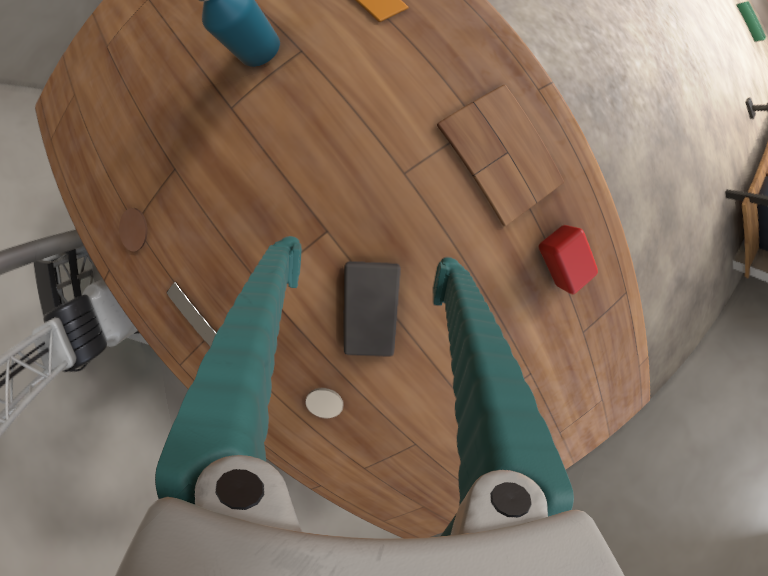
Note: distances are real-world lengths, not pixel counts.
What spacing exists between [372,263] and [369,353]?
124mm

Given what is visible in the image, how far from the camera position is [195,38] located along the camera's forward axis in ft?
0.824

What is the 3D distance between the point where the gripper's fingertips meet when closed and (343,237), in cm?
7.9

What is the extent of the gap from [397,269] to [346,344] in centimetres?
12.3

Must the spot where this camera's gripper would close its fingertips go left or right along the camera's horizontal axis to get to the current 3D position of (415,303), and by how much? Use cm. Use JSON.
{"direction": "right", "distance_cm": 5.9}

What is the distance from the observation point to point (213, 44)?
0.260 meters

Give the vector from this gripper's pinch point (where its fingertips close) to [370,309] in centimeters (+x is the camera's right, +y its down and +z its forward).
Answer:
(-0.1, 4.8, 6.8)

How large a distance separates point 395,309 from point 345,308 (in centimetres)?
6.4

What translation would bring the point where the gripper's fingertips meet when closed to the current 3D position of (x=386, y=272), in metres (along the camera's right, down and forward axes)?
(0.019, 0.001, 0.054)

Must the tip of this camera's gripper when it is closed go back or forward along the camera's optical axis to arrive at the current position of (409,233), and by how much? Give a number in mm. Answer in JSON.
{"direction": "forward", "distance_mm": 58}

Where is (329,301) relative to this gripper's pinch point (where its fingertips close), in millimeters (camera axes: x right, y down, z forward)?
(-57, 38, 82)

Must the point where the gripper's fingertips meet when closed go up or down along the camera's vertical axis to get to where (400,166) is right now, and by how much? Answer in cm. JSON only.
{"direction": "up", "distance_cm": 12.9}

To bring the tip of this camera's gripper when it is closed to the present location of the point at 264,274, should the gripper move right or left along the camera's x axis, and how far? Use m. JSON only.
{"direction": "left", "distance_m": 0.061}

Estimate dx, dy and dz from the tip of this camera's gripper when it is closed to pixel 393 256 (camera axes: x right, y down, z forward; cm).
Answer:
(2.9, -2.0, 6.6)

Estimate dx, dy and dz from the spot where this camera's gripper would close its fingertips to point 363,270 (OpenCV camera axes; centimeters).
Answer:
(-0.9, -0.1, 5.2)

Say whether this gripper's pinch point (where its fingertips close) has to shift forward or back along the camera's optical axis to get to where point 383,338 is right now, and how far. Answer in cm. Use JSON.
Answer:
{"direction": "forward", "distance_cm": 8.1}

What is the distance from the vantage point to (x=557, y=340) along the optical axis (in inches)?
16.50

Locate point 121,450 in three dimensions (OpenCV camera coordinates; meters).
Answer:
(-1.009, 0.624, 0.655)

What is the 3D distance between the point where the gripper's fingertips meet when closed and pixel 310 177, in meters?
0.143

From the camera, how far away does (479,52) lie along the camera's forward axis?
11.20 inches
